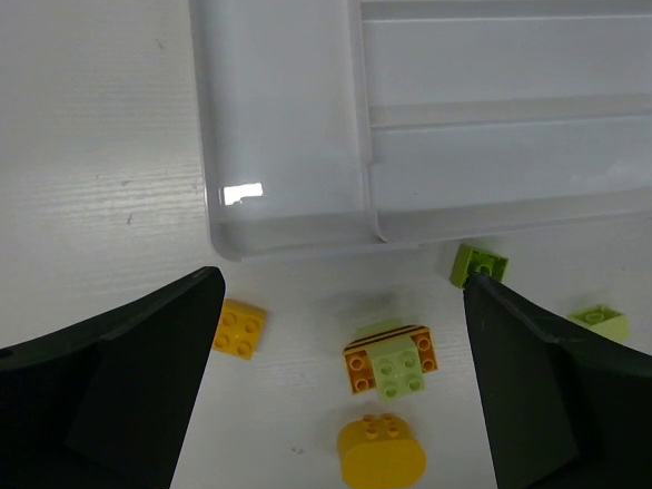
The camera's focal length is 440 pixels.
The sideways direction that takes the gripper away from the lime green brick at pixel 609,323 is left.
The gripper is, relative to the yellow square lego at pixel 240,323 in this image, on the right.
